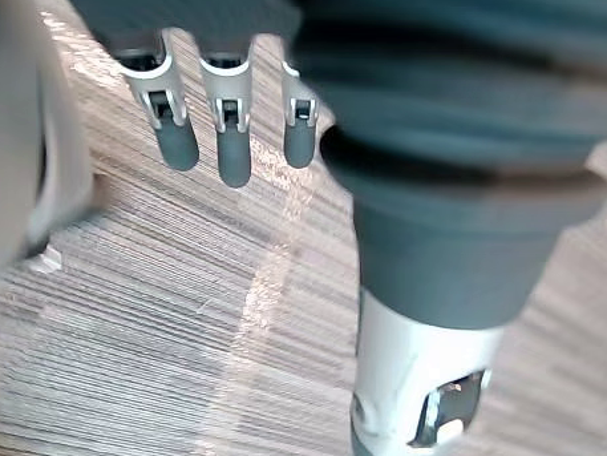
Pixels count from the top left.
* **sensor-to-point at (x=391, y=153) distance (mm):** 62
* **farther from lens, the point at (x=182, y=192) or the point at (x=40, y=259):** point at (x=182, y=192)
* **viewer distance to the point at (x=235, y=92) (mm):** 147
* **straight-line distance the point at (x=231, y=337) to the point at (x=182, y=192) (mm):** 234
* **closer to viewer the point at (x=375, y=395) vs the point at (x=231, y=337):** point at (x=375, y=395)
